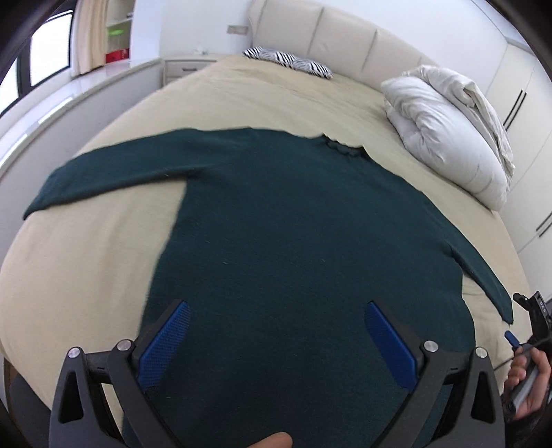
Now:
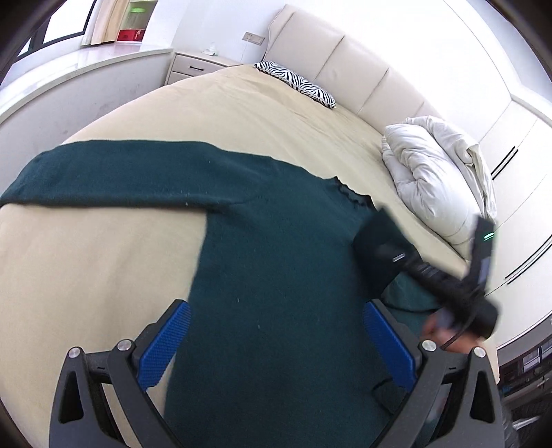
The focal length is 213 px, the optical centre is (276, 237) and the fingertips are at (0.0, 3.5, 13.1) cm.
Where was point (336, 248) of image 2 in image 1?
[325, 198]
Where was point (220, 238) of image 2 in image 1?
[195, 196]
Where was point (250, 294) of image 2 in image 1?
[221, 236]
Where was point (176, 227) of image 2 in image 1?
[160, 194]
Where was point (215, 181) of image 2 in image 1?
[193, 154]
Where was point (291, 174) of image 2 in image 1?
[272, 138]
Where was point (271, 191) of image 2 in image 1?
[249, 154]
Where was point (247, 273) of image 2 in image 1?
[217, 219]
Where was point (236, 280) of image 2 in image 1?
[207, 225]
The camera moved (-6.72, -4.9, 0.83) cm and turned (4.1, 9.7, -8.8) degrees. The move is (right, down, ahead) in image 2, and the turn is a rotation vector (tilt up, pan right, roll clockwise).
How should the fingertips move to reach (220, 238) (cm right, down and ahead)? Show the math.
Match in image 1: (195, 196)
Lens distortion: too large to triangulate
Estimated depth ≈ 20.1 cm
Right of the camera ≈ -5.4 cm
Down from the camera ≈ 0.2 cm
From the fingertips = (right, down, depth) - fingertips = (-5.4, 0.2, 20.1) - (0.0, 3.5, 13.1) = (-5.4, -3.3, 7.0) cm
If I closed now, would that point be between the fingertips? no
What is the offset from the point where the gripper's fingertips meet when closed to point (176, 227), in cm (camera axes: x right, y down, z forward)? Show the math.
Match in image 1: (160, 194)
Lens distortion: too large to triangulate
Estimated depth ≈ 19.4 cm
Right of the camera ≈ -9.9 cm
Down from the camera ≈ -1.0 cm
From the fingertips = (right, down, depth) - fingertips = (-9.9, -1.0, 19.4) - (0.0, 3.5, 13.1) = (-9.9, -4.5, 6.3) cm
If I closed now, would that point be between the fingertips? no
